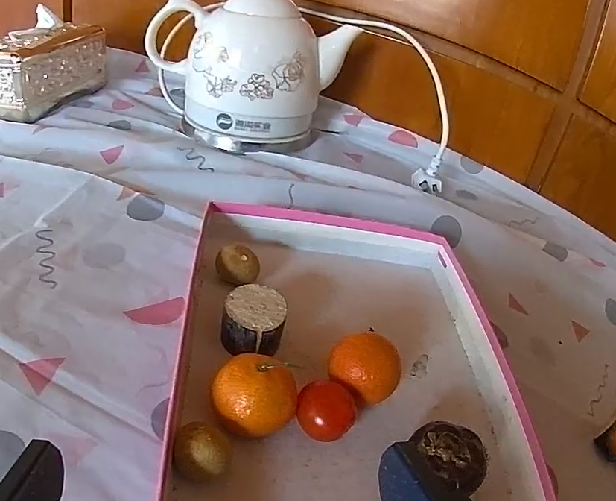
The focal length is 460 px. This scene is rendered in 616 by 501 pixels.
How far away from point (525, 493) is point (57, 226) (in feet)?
1.187

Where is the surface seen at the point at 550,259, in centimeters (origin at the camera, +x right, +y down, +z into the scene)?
(25.1, 0.1, 42.5)

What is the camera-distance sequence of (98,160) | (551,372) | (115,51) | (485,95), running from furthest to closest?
(115,51)
(485,95)
(98,160)
(551,372)

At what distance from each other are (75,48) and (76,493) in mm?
543

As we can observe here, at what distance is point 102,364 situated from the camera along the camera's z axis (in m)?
0.222

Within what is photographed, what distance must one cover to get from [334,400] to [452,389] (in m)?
0.098

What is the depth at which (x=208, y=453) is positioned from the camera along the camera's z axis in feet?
0.562

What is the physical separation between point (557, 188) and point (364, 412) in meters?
0.458

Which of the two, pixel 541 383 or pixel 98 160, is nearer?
pixel 541 383

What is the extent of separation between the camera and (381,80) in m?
0.557

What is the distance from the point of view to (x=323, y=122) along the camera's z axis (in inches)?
22.53

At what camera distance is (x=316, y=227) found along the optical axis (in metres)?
0.342

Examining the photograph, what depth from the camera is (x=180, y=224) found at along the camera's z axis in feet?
1.128

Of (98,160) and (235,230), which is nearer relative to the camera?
(235,230)

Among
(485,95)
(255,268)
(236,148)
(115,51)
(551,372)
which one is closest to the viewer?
(255,268)

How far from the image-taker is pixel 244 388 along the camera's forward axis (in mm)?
195

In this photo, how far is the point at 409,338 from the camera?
0.295 m

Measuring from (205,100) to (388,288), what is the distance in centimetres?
27.7

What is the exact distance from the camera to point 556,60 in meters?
0.463

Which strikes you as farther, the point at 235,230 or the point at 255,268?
the point at 235,230

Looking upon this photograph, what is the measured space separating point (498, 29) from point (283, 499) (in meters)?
0.536

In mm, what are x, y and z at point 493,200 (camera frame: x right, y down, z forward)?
(229, -66, 529)

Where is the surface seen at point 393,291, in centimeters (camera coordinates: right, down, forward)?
(6.3, 2.8, 33.1)
